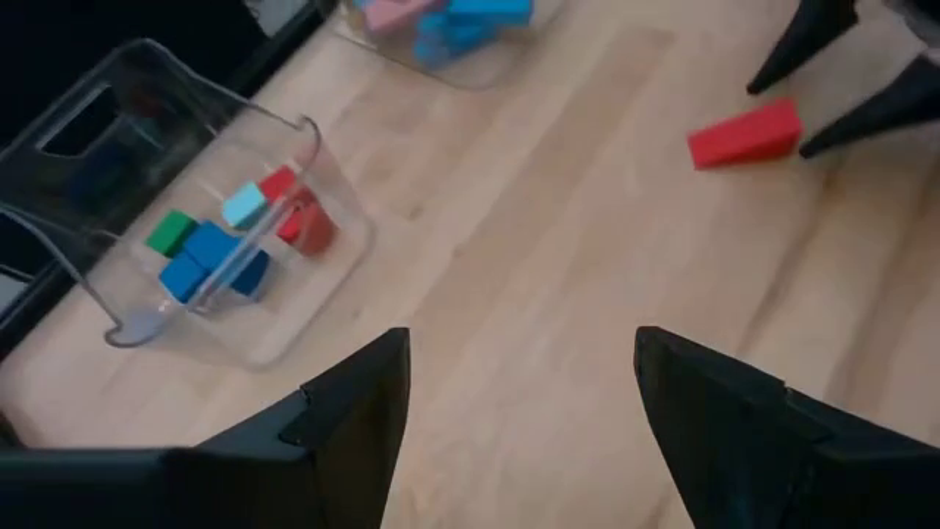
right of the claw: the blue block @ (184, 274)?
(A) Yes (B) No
(B) No
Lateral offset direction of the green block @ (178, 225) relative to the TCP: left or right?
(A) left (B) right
(A) left
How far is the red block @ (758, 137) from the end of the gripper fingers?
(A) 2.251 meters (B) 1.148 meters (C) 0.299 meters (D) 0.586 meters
(C) 0.299 meters
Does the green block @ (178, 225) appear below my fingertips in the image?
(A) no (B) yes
(A) no
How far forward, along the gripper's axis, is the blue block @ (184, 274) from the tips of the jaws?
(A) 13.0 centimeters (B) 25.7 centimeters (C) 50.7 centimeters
(B) 25.7 centimeters
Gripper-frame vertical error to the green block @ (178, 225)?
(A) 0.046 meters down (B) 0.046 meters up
(A) 0.046 meters down
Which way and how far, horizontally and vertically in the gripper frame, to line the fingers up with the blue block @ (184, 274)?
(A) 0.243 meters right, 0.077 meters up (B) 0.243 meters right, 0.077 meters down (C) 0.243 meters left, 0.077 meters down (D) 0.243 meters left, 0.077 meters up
(C) 0.243 meters left, 0.077 meters down
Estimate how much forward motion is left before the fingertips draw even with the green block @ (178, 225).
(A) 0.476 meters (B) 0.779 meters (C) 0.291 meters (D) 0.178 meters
(C) 0.291 meters
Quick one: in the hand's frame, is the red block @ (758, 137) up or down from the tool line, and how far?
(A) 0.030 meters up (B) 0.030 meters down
(A) 0.030 meters up
